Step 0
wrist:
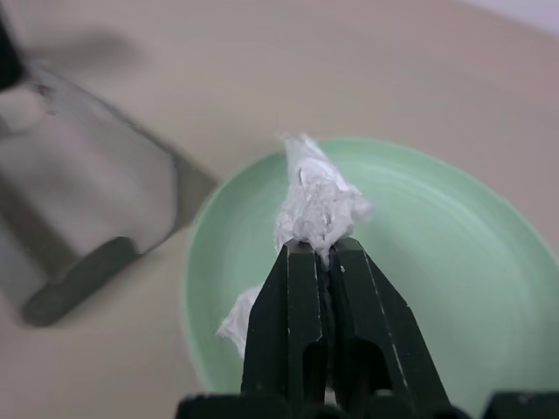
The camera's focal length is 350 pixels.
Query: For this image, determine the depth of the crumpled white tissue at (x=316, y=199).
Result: 10.0 centimetres
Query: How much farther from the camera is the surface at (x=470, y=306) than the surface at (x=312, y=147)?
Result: 6.0 centimetres
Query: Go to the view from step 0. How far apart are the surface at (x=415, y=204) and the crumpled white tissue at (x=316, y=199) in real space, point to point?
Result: 15.0 centimetres
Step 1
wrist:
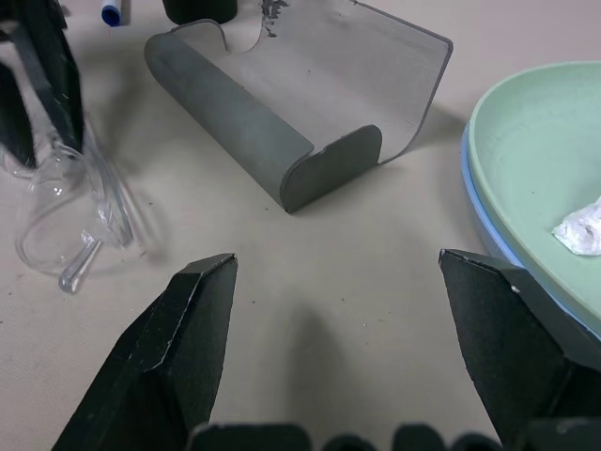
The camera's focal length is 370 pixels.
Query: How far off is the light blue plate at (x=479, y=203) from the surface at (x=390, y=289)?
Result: 4.4 centimetres
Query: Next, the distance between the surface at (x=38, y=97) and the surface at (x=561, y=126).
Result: 24.5 centimetres
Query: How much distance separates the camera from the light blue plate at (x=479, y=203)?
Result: 12.7 centimetres
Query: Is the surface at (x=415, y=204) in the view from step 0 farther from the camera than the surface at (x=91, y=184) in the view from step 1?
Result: yes
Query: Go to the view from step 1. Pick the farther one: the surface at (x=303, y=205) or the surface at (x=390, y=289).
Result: the surface at (x=303, y=205)
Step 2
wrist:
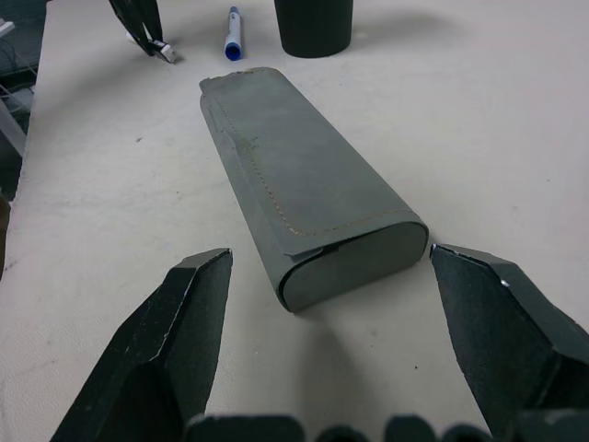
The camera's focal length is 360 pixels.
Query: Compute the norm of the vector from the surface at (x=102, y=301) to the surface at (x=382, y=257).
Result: 10.8 centimetres
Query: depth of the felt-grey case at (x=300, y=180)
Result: 13.3 centimetres
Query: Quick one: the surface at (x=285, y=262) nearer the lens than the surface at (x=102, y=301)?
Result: yes
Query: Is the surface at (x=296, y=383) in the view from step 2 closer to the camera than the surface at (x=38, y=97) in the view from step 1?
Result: yes
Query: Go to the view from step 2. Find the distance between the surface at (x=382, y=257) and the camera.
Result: 12.3 centimetres
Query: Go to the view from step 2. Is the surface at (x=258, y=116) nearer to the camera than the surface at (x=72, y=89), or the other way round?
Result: the surface at (x=258, y=116)
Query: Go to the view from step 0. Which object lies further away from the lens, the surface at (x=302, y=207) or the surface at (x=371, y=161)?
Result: the surface at (x=371, y=161)
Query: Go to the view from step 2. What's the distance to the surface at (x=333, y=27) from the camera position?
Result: 26.2 centimetres
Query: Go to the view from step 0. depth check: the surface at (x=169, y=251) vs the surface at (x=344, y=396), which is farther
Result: the surface at (x=169, y=251)
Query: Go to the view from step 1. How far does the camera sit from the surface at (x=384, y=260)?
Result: 14.6 centimetres
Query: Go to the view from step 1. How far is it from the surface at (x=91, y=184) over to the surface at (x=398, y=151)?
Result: 14.5 centimetres
